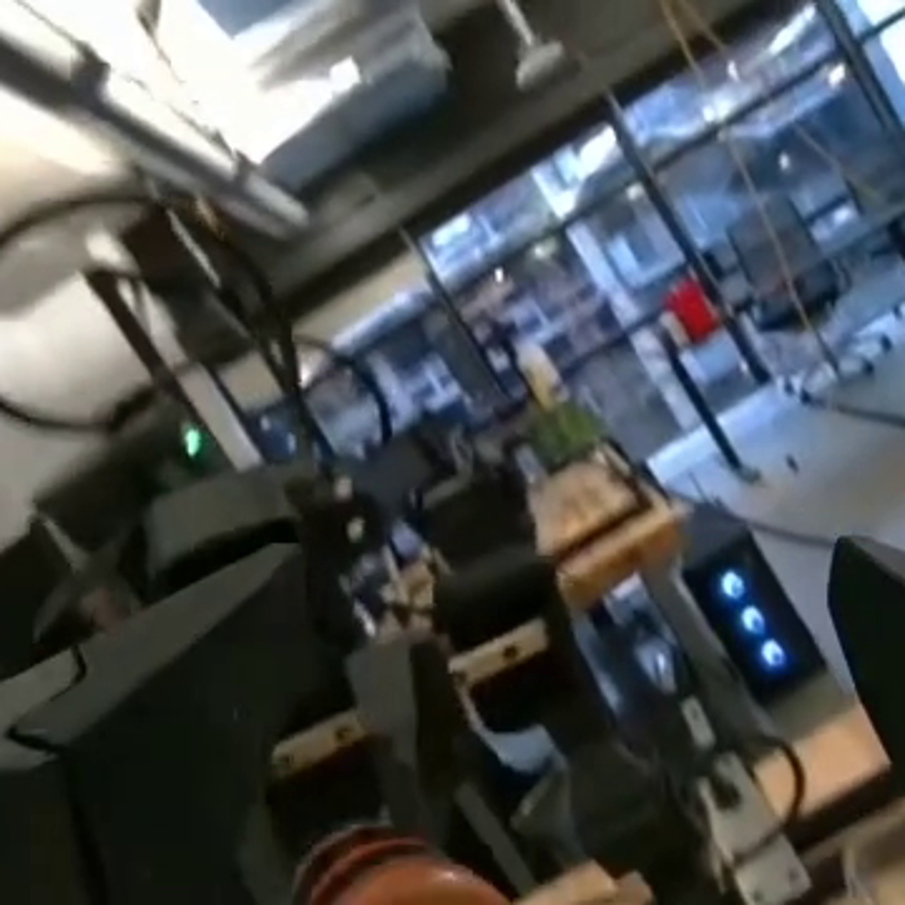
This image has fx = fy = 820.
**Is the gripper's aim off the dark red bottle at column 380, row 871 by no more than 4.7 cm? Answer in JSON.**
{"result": false}

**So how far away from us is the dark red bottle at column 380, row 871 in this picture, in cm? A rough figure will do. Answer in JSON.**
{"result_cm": 20}

